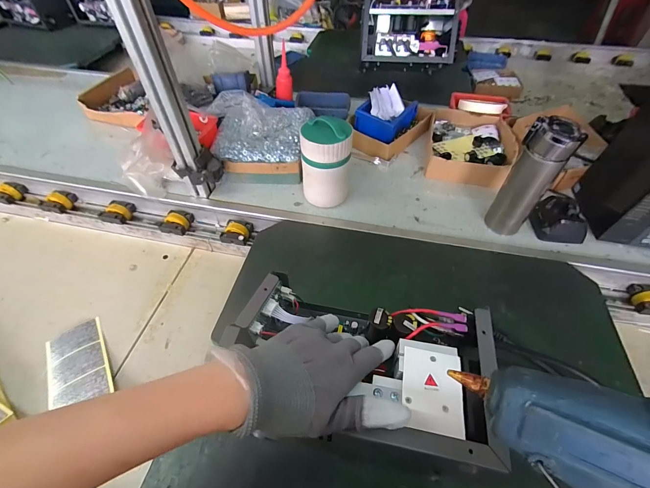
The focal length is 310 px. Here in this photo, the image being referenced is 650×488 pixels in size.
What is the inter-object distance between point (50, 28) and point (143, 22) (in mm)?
1580

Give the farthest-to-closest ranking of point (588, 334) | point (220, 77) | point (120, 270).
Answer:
1. point (220, 77)
2. point (120, 270)
3. point (588, 334)

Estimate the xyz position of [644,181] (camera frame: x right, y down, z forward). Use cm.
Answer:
(51.8, -10.1, 49.6)

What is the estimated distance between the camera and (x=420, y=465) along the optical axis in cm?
34.8

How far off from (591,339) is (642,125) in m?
0.373

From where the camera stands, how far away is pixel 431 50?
947mm

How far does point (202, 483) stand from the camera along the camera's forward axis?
0.349m

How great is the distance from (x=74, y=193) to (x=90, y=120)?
319mm

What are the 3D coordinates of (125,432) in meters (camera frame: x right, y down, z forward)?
(-0.115, 0.109, 0.177)

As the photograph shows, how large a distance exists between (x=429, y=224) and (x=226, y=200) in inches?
17.01

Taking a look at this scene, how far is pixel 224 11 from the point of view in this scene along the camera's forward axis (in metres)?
1.485

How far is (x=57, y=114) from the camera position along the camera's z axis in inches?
46.92

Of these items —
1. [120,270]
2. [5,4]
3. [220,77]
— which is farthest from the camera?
[5,4]

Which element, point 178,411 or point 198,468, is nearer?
point 178,411

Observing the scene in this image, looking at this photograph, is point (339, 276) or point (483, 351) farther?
point (339, 276)

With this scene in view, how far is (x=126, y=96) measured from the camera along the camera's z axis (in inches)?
35.29

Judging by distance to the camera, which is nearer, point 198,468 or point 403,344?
point 403,344

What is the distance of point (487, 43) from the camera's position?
1328 mm

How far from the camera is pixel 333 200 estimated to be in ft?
2.046

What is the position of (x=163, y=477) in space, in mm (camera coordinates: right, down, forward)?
(-183, 265, 348)

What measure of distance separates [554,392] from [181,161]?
0.630 metres

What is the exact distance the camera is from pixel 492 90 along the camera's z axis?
1165 mm

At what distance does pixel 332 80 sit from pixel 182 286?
90.4 cm
